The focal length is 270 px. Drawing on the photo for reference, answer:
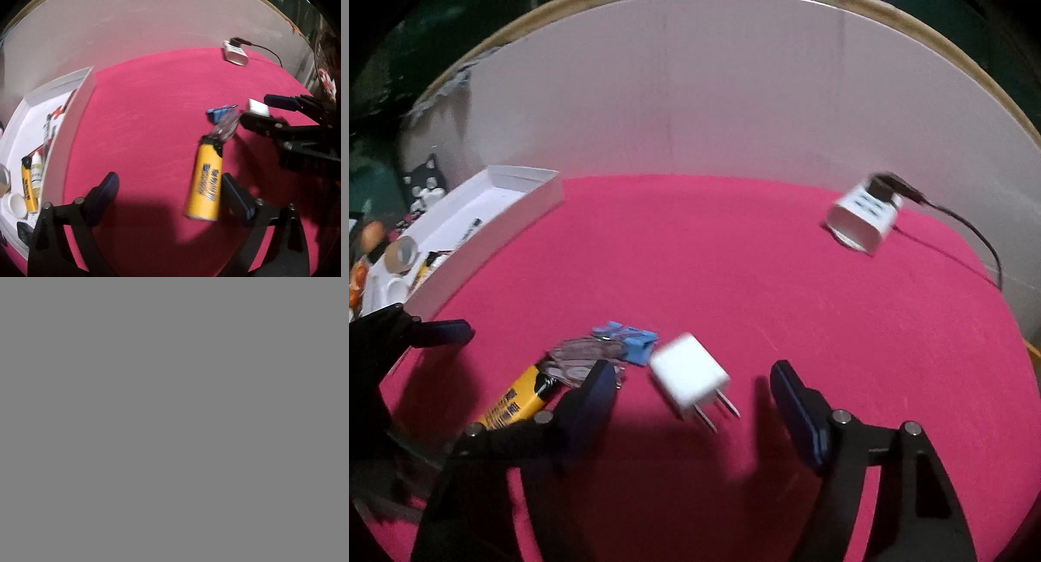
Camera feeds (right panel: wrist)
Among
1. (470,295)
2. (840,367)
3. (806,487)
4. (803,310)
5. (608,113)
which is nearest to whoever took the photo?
(806,487)

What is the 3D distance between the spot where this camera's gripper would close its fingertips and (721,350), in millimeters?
26

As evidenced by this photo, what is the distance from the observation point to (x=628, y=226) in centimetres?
23.8

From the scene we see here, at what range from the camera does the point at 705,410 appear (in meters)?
0.126

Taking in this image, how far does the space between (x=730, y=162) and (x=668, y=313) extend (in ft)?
0.725

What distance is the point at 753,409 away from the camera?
12.5 centimetres

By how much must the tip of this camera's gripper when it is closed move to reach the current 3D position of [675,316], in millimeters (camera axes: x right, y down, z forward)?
(-12, -21, 39)

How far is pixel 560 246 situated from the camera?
0.225 meters

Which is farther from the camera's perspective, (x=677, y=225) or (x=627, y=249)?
(x=677, y=225)

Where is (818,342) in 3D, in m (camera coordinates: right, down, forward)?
(0.076, 0.031, 0.148)

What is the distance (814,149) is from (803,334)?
234 millimetres

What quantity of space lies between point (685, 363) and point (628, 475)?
0.210 feet

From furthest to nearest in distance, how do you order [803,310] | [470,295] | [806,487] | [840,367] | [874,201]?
1. [874,201]
2. [470,295]
3. [803,310]
4. [840,367]
5. [806,487]

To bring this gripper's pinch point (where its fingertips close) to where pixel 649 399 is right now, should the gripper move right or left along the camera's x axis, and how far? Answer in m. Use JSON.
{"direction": "left", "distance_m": 0.024}

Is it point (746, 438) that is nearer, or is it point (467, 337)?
point (746, 438)

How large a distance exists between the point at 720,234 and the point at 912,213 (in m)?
0.283

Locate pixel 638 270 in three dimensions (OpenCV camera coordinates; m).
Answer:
(-0.041, -0.016, 0.198)

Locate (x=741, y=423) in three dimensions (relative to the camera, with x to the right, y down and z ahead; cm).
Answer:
(2.4, 6.6, 12.0)

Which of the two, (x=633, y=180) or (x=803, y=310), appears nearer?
(x=803, y=310)

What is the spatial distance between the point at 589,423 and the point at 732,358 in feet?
0.288

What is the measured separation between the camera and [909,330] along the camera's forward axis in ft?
0.477

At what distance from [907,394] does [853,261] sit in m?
0.120

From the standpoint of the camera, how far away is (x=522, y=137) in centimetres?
29.4

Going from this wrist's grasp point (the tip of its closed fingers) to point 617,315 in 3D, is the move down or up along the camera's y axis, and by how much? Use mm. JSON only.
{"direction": "up", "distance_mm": 21}

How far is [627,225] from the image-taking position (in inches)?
9.42

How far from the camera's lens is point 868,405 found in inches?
4.58

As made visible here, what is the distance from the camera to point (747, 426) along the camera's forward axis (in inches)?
4.67
